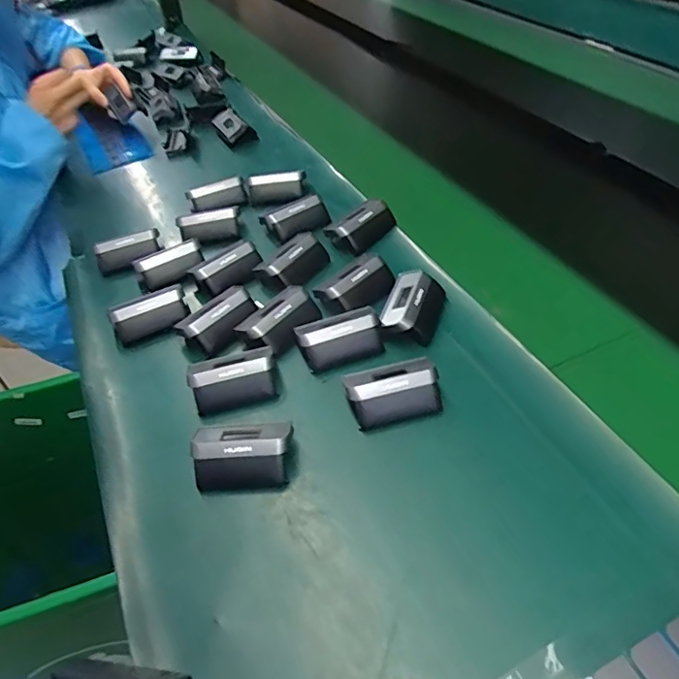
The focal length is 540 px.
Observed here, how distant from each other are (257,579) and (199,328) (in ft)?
0.76

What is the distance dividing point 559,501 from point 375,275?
0.26 m

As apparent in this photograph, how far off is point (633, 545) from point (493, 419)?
12.6 centimetres

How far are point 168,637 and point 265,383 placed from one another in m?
0.19

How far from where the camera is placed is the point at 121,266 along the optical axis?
23.60 inches

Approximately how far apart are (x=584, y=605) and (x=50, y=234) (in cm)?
80.7

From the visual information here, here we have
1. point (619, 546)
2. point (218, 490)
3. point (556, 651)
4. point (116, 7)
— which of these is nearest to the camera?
point (556, 651)

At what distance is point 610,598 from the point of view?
325 millimetres

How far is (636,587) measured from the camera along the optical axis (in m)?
0.33

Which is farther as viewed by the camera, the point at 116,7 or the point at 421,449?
the point at 116,7

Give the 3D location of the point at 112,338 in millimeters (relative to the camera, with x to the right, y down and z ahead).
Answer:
(-222, -1, 527)

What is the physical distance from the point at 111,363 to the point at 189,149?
432 mm

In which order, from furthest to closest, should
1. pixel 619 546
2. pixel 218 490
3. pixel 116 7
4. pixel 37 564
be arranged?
1. pixel 116 7
2. pixel 37 564
3. pixel 218 490
4. pixel 619 546

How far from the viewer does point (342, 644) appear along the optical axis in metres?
0.32

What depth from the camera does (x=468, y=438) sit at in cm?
41.7

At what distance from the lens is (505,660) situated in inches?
12.01

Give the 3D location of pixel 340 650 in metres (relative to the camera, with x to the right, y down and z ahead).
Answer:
(0.001, 0.181, 0.314)

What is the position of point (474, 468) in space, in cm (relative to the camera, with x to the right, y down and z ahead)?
(10.0, 9.5, 40.0)

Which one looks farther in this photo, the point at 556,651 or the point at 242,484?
the point at 242,484

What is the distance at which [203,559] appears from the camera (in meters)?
0.37

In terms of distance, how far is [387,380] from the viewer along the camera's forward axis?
423 mm

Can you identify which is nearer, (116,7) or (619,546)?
(619,546)

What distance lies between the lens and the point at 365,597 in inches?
13.28
